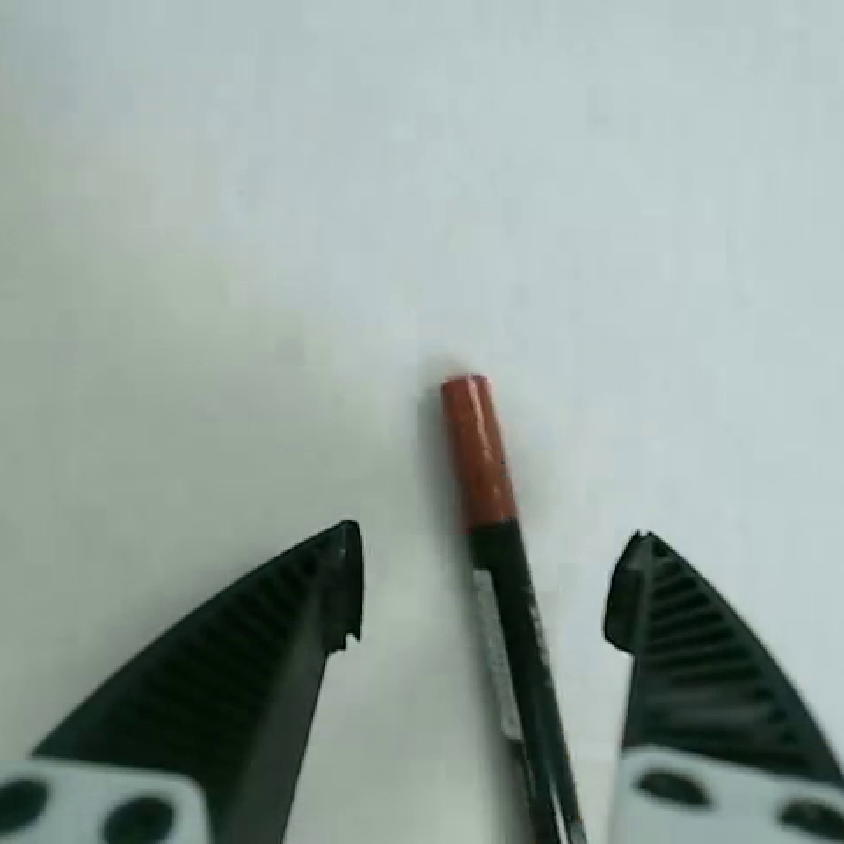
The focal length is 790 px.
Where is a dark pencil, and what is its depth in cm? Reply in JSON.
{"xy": [507, 605], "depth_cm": 13.6}
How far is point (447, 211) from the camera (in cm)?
14.6
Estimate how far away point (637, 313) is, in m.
0.15
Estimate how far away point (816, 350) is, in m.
0.15
